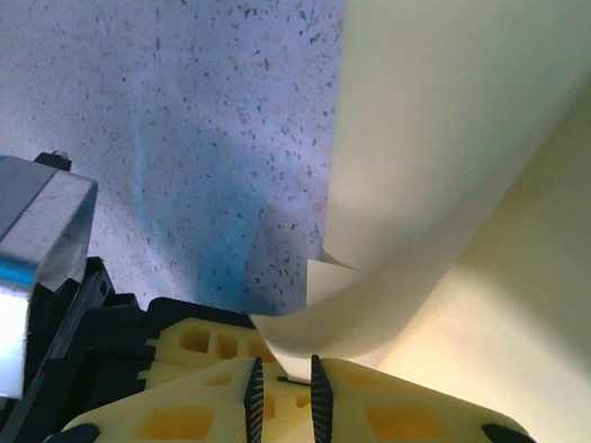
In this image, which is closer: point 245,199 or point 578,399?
point 578,399
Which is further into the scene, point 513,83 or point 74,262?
point 74,262
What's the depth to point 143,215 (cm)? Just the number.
23.9
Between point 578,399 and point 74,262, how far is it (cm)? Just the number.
12.5
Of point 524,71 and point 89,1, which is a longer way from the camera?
point 89,1
